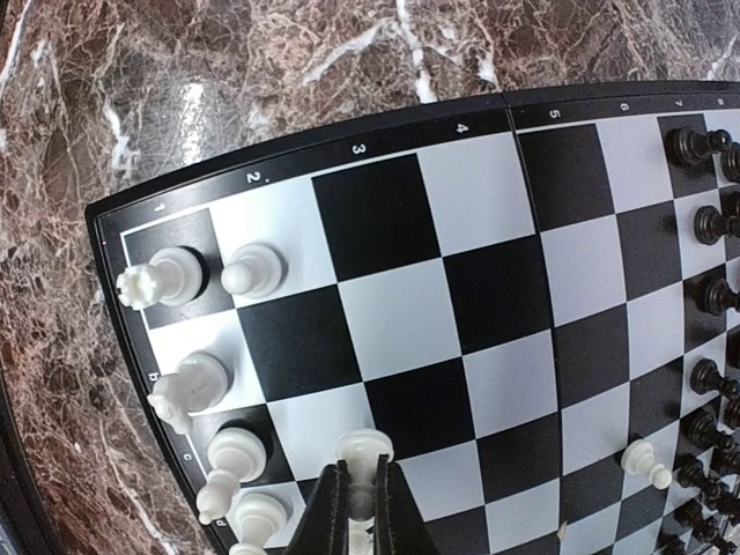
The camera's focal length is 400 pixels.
Estimate depth: the lone white pawn located at <641, 461>. [inches] roughly 4.7 in
Which is at less depth: point <78, 407> or point <309, 156>? point <309, 156>
Tell me the distance from the viewpoint to point <297, 146>. [inches] roughly 4.3 in
What is the distance between the camera and point <670, 399>, in inches? roughly 4.9 in
Let me check the distance from the lone white pawn located at <641, 461> to point <78, 407>. [inches] roughly 9.3 in
Camera distance of point <415, 473>, in inches? roughly 4.9 in
Now find how far point <433, 375> is from point <297, 146>. [inches] roughly 3.2 in
What distance separates point <54, 197> from the camera, in inches? roughly 4.9 in
